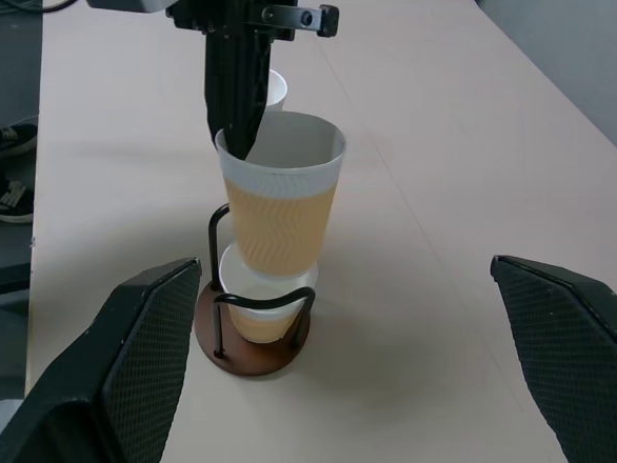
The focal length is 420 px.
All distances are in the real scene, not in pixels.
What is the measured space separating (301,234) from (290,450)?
181 mm

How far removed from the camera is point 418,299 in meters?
0.41

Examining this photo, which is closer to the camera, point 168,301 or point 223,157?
point 168,301

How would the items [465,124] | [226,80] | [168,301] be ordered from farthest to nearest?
[465,124], [226,80], [168,301]

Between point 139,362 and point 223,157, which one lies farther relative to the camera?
point 223,157

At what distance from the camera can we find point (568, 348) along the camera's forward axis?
0.08 meters

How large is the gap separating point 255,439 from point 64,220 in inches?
10.82

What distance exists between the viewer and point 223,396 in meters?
0.33

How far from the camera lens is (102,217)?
1.350 feet

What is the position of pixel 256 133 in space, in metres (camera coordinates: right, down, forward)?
(-0.030, -0.056, 0.237)

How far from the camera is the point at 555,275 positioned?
8.3 centimetres

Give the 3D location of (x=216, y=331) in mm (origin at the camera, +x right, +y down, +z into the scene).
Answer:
(-71, 78, 321)

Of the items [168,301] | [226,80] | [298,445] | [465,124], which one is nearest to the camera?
[168,301]

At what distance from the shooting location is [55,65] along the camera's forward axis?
52.3cm

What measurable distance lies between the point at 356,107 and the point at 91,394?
550 mm

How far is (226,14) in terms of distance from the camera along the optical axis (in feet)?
0.61

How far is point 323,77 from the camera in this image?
23.24 inches

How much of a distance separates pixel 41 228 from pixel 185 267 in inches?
14.90

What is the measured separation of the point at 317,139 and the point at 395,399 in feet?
0.76

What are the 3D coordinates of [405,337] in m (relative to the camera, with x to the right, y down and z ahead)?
(0.089, 0.097, 0.385)

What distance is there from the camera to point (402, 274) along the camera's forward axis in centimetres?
42.5

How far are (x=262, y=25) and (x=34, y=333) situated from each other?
1.019 feet

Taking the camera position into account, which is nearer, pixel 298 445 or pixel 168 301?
pixel 168 301
